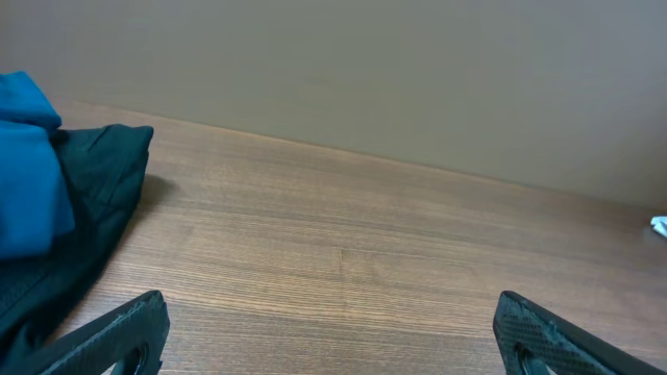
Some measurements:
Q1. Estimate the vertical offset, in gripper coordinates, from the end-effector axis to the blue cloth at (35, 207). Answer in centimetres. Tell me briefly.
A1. Shift 4.4 cm down.

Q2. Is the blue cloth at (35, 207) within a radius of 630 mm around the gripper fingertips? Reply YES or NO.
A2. YES

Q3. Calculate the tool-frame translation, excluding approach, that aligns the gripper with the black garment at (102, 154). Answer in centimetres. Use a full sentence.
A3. The gripper should go 23.3 cm to the left and 4.6 cm down.

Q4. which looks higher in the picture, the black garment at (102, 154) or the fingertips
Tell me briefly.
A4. In the picture, the black garment at (102, 154) appears higher than the fingertips.

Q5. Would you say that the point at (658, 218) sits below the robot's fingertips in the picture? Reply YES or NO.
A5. NO.

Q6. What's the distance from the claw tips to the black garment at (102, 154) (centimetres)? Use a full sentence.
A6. The distance separating the black garment at (102, 154) from the fingertips is 34.3 cm.

